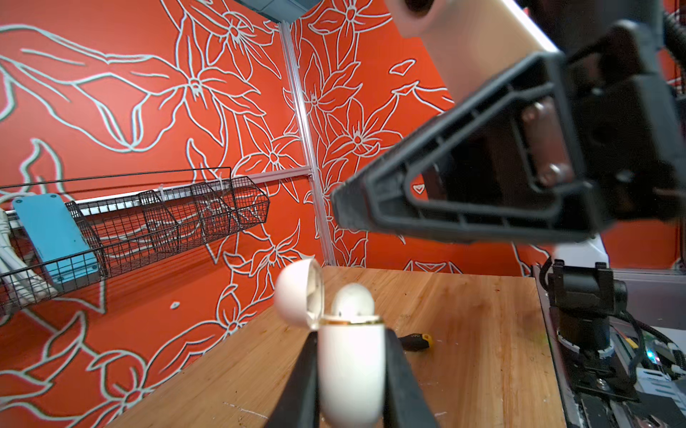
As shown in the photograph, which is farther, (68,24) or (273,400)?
(68,24)

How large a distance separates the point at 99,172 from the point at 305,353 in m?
0.662

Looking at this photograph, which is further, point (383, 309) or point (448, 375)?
point (383, 309)

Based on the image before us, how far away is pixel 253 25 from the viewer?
846 mm

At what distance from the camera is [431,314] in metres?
0.575

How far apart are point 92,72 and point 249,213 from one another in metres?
0.441

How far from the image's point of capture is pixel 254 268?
0.786m

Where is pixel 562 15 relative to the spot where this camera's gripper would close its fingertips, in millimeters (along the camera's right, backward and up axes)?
(125, -45, 154)

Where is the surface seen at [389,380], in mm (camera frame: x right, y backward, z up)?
(12, -72, -49)

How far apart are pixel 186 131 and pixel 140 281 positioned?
363 millimetres

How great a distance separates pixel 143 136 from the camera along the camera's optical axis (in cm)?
56.2

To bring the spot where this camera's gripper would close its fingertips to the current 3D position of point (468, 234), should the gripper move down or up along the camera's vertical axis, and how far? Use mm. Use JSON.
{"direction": "up", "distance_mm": 42}

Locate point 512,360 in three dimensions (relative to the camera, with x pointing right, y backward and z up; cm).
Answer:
(28.1, -41.2, -24.9)

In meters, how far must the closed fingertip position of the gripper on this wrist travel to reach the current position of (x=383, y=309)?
0.584

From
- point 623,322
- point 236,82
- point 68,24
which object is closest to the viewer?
point 623,322

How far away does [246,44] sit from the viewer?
2.678 feet

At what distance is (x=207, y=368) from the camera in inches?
21.81

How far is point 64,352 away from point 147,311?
0.413 ft

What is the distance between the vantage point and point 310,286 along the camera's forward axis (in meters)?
0.084

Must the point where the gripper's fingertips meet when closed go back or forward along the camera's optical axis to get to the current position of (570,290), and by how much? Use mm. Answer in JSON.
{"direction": "forward", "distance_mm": 274}

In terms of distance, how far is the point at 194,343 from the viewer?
0.625m

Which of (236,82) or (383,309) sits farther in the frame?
(236,82)

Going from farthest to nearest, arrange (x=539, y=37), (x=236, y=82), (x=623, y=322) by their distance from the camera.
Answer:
(x=236, y=82) → (x=623, y=322) → (x=539, y=37)

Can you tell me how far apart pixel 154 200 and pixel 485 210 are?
686mm

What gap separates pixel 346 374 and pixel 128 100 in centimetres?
74.2

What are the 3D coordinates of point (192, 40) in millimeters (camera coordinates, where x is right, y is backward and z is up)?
(-439, -670, 433)

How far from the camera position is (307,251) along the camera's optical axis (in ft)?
3.258
